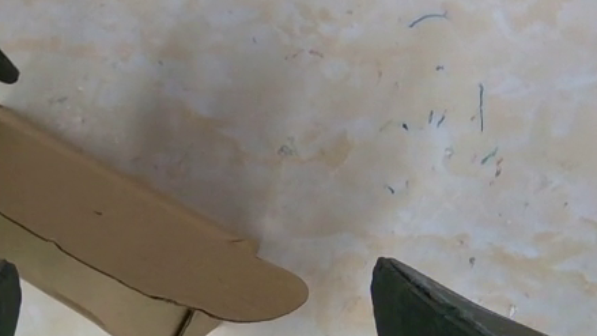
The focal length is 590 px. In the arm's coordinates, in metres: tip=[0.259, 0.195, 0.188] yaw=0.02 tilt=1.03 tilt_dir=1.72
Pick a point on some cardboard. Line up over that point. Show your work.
Cardboard: at (124, 253)
Where the gripper would land: (237, 272)
Gap right in the picture: about -0.038 m
Gap up in the picture: about 0.006 m
Picture right, in the arm's axes = (cos(yaw), sin(yaw)) = (cos(0.02), sin(0.02)) = (1.000, 0.020)
Picture up, in the arm's axes = (-sin(yaw), cos(yaw)) = (-0.020, 1.000)
Move = gap right * picture right + gap up * picture up = -0.038 * (1.000, 0.020) + 0.006 * (-0.020, 1.000) = (-0.038, 0.005) m
Target = tip + move = (0.259, 0.195) + (-0.038, 0.005) = (0.221, 0.200) m
Length of the move = sqrt((-0.038)^2 + 0.005^2) = 0.038 m
Lined up before moving (within 0.02 m)? 0.038 >= 0.02, so no
